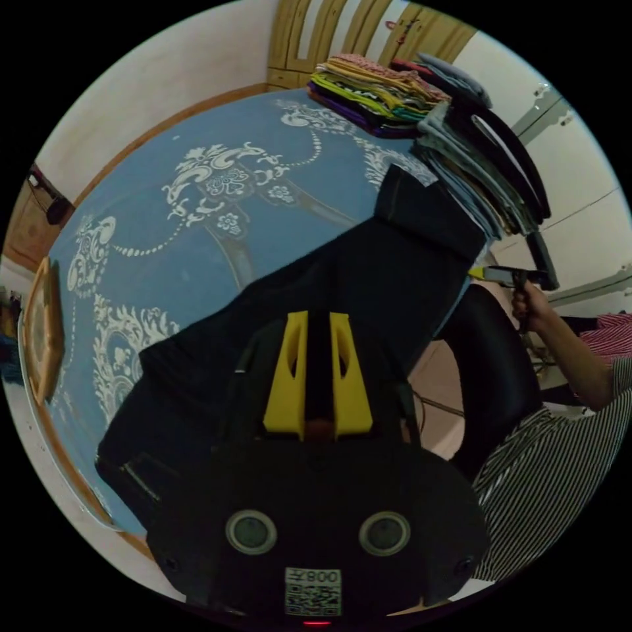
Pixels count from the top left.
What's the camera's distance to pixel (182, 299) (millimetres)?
226
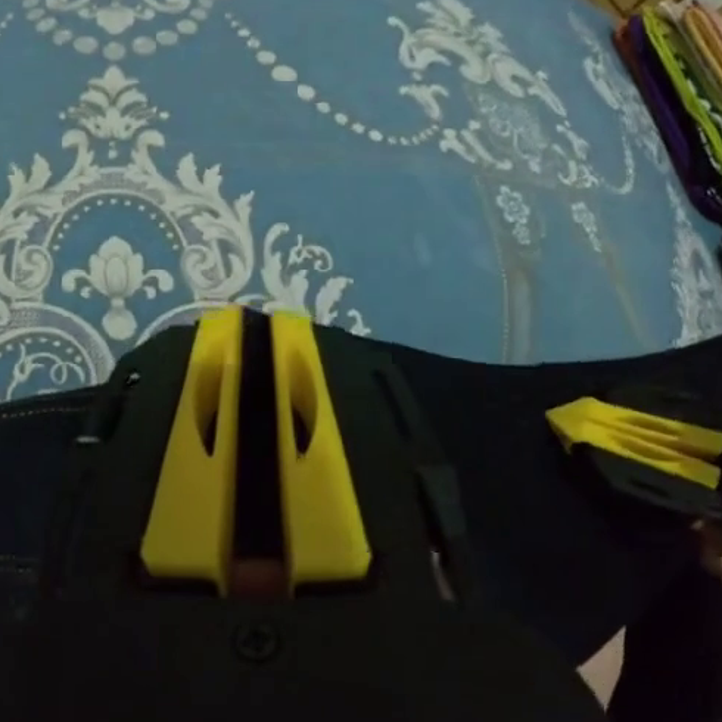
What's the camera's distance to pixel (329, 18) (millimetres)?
270
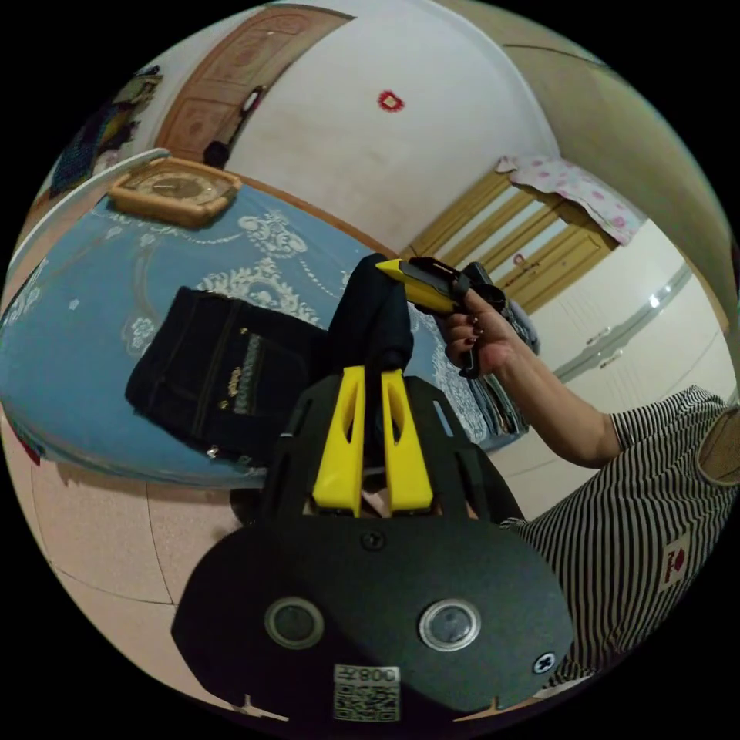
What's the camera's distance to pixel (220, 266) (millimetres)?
336
